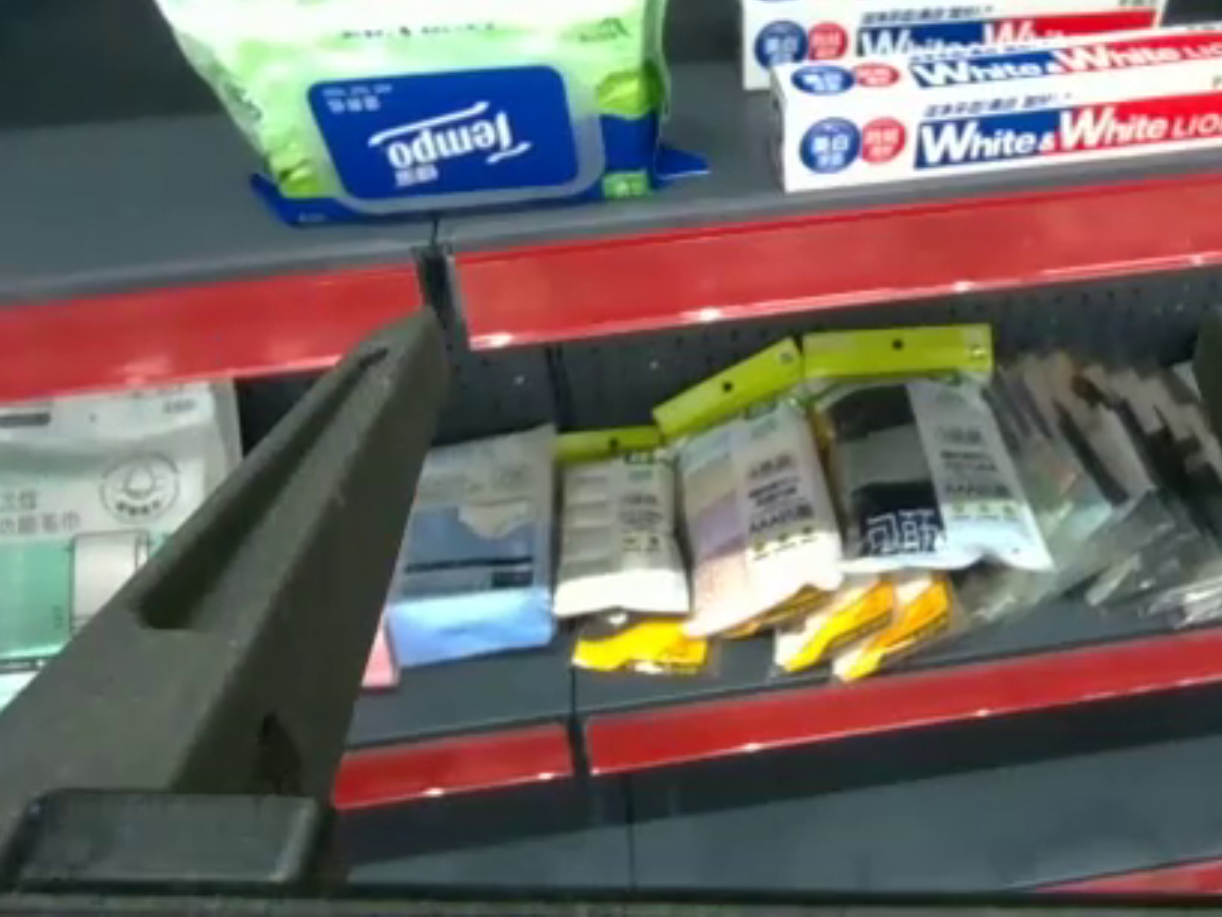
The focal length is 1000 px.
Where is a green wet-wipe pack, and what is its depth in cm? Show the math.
Position in the image: (432, 88)
Edge pixels: (218, 90), (663, 57)
Apparent span = √((663 − 218)² + (90 − 57)²) = 446 px
True span ≈ 16.4 cm
Depth = focal length × true span / apparent span = 1000 × 16.4 / 446 = 36.8 cm
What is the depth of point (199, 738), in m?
0.070
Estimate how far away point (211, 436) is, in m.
0.727
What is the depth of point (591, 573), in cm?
72.9
